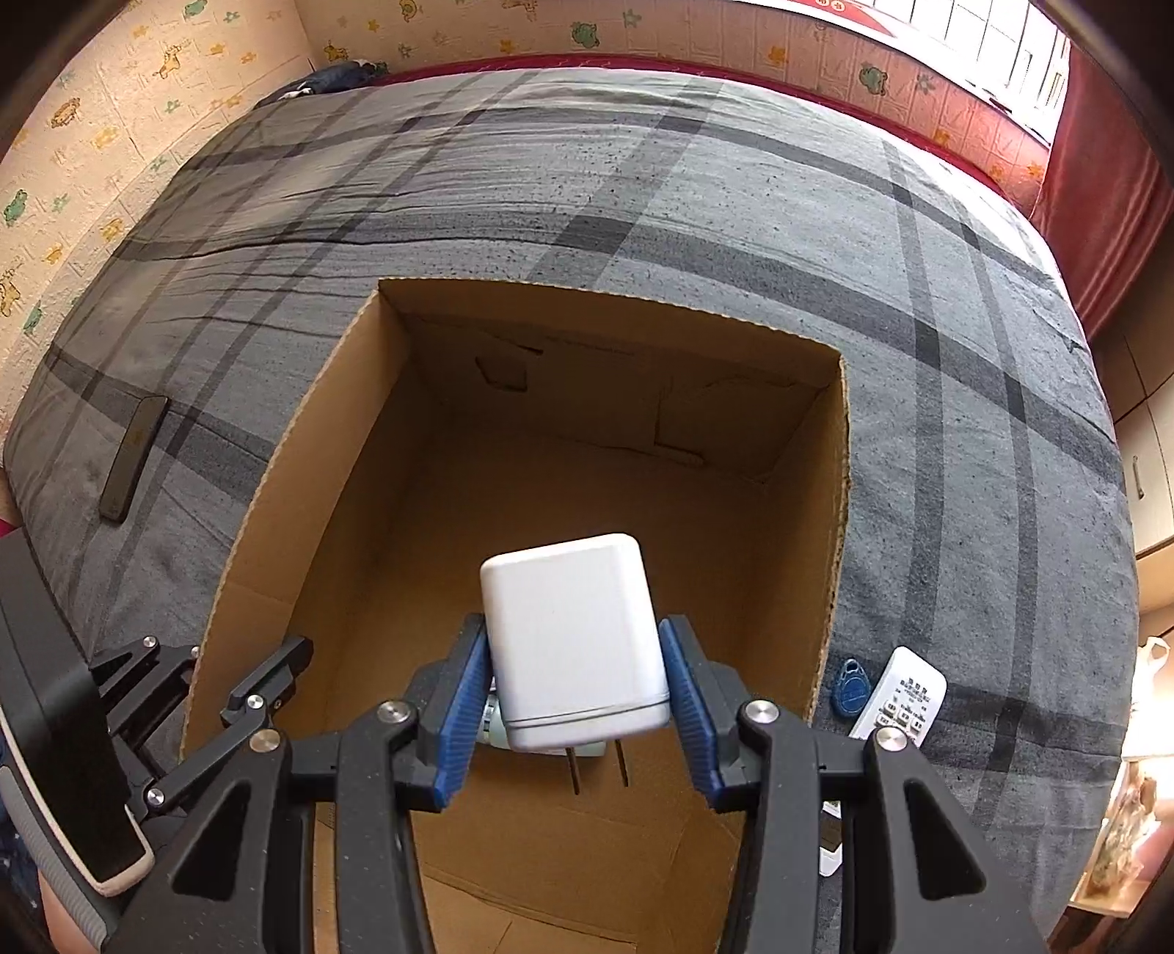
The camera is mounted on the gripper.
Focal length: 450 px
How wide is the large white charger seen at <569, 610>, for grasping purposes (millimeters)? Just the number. 40
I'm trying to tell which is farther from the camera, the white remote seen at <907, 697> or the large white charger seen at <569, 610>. white remote
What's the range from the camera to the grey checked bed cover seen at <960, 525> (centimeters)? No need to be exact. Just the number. 23
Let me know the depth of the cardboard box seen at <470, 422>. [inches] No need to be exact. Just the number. 11
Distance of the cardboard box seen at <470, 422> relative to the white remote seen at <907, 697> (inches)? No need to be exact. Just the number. 12
